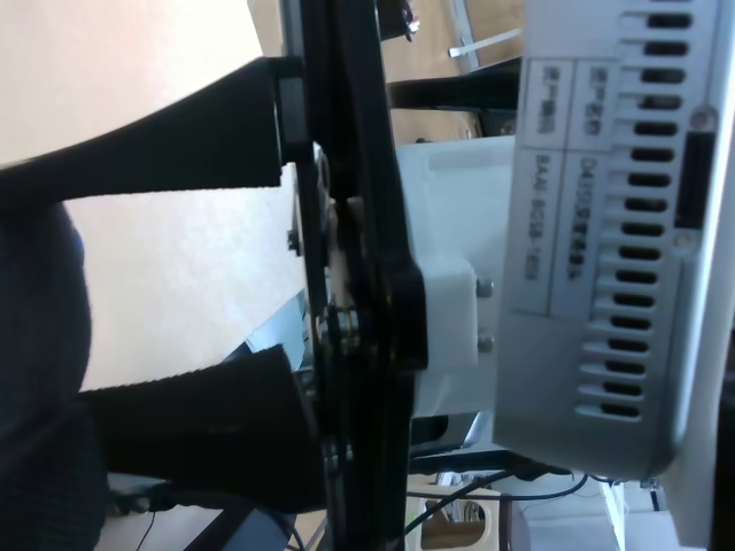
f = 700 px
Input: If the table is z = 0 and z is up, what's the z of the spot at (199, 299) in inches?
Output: 0.0
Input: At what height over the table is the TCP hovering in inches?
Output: 12.8
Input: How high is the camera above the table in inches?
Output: 14.5
